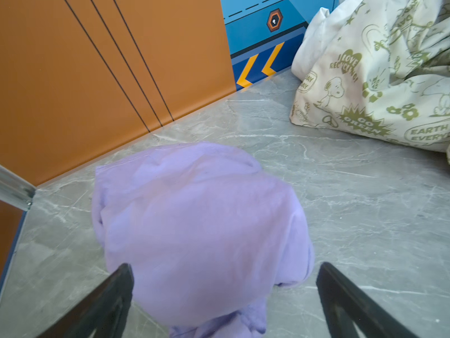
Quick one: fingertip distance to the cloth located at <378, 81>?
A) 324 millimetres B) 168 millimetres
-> A) 324 millimetres
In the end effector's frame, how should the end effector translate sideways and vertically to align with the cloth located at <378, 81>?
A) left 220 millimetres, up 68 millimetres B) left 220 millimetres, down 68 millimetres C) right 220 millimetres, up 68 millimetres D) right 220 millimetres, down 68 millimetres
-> C) right 220 millimetres, up 68 millimetres
